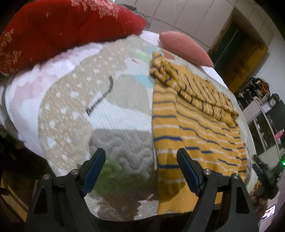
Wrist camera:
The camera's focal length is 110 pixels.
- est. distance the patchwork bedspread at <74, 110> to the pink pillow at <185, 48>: 698 mm
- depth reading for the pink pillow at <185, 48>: 542 mm
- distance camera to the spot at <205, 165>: 166 mm
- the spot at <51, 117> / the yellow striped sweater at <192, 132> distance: 254 mm
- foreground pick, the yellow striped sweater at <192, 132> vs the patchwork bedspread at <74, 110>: the patchwork bedspread
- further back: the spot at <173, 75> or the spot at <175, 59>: the spot at <175, 59>
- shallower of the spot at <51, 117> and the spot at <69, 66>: the spot at <51, 117>
